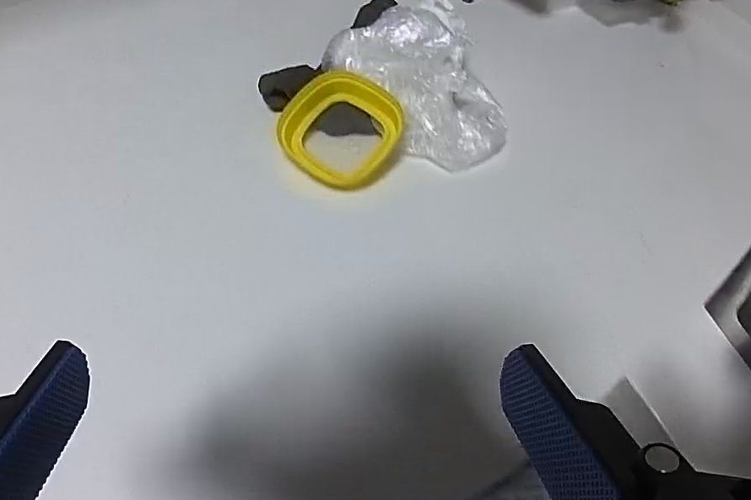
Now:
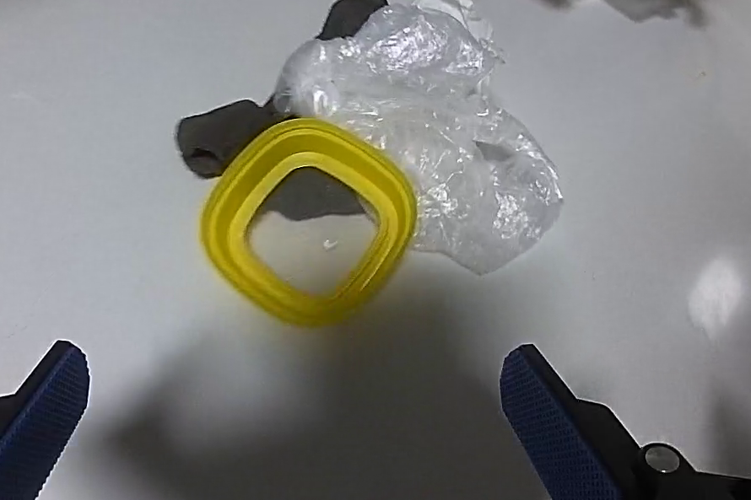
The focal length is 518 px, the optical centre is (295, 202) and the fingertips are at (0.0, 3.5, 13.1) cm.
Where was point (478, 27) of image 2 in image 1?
[454, 21]
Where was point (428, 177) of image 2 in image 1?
[415, 109]
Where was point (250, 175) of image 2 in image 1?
[306, 105]
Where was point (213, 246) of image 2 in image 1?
[284, 144]
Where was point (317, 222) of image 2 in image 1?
[347, 134]
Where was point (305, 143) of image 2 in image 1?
[340, 87]
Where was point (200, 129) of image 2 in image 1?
[274, 80]
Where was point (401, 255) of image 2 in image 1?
[398, 155]
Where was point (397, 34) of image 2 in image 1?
[397, 23]
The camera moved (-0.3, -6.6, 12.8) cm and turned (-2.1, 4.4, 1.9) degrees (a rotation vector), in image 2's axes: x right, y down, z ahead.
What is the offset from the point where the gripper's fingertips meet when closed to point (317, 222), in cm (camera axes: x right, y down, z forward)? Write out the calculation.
Match in image 1: (347, 134)
Lens distortion: small
With the camera's turn undone = (347, 134) rotated by (2.1, -4.4, -1.9) degrees = (305, 114)
Shift in y = 114 − 222 = -108 px
Pixels from centre = 114 − 202 = -88 px
Depth = (focal length × move down − pixels from centre × move ahead) ÷ shift = (518 × (-6.6) − (-88) × 12.8) ÷ (-108) = (-3418.8 − (-1126.4)) ÷ (-108) = -2292.4 ÷ (-108) = 21.2 cm
Right of the camera = (x − centre x) × depth ÷ focal length = (317 − 295) × 21.2 ÷ 518 = 0.9 cm
Down from the camera = (y − centre y) × depth ÷ focal length = (222 − 202) × 21.2 ÷ 518 = 0.8 cm
Offset = (right, down, depth) − fingertips = (0.9, 0.8, 21.2) − (0.0, 3.5, 13.1) = (0.9, -2.7, 8.1) cm
Would closing now pinch that exact spot? no
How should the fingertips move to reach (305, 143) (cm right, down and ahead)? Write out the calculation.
Match in image 1: (340, 87)
Lens distortion: too large to triangulate
Estimated depth ≈ 19.8 cm
Right of the camera = (x − centre x) × depth ÷ focal length = (305 − 295) × 19.8 ÷ 518 = 0.4 cm
Down from the camera = (y − centre y) × depth ÷ focal length = (143 − 202) × 19.8 ÷ 518 = -2.3 cm
Offset = (right, down, depth) − fingertips = (0.4, -2.3, 19.8) − (0.0, 3.5, 13.1) = (0.4, -5.8, 6.7) cm
Would closing now pinch that exact spot? no
